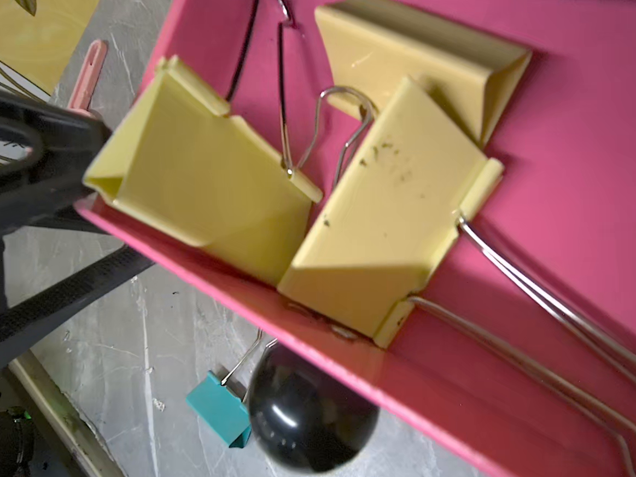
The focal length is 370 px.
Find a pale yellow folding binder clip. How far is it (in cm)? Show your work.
Location: (187, 170)
Edge pixels: (174, 237), (250, 126)
Span in pixels = √((250 - 174)² + (237 - 126)²) = 135 px
Physical span ≈ 3.4 cm
Depth = focal length · physical span / span in pixels = 370 · 3.4 / 135 = 9.3 cm
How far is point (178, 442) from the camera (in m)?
0.279
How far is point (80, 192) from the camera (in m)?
0.089
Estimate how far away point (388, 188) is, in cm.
9.1
